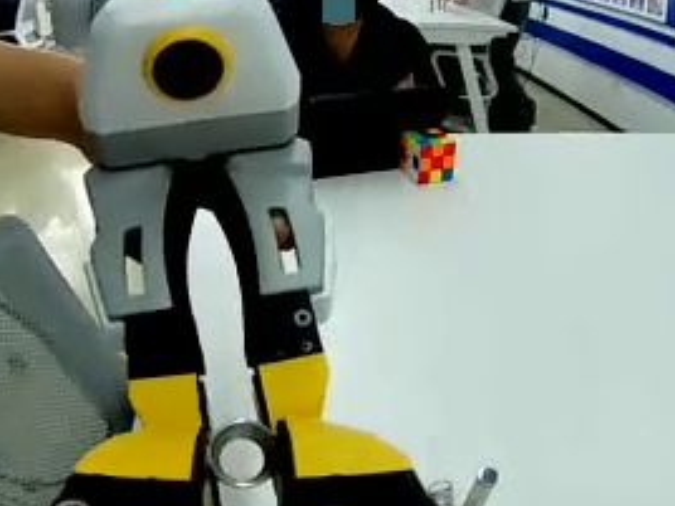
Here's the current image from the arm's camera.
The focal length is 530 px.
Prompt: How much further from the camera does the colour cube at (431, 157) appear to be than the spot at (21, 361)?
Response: 38.6 centimeters.

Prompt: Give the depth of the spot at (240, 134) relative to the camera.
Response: 18.1 centimeters.

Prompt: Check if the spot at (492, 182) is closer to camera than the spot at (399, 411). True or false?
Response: False.

